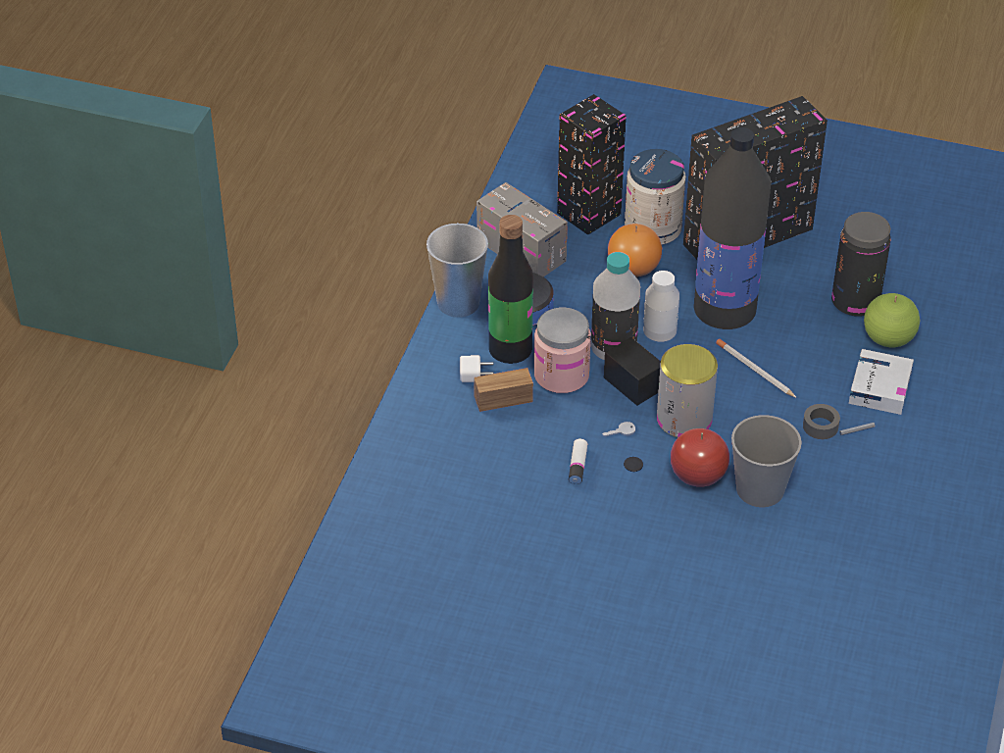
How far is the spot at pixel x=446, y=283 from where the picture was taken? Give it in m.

3.02 m

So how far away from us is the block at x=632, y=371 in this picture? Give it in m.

2.93 m

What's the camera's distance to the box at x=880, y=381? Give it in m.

2.94 m

